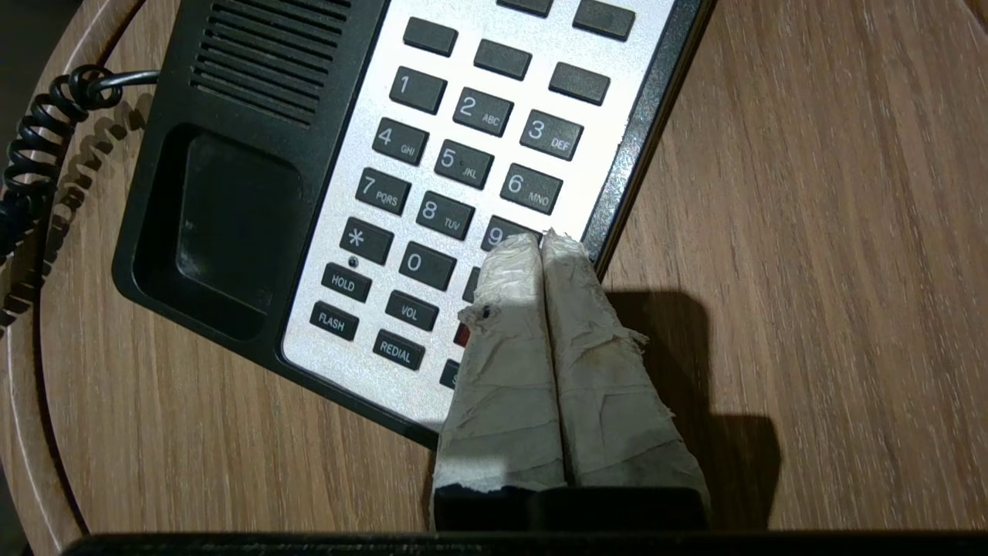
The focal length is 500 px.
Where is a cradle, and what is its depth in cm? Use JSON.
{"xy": [232, 201], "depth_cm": 16.6}
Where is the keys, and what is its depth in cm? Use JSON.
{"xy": [448, 163], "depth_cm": 14.0}
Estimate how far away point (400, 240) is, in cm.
14.6
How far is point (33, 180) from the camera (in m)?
0.209
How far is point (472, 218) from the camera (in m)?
0.141
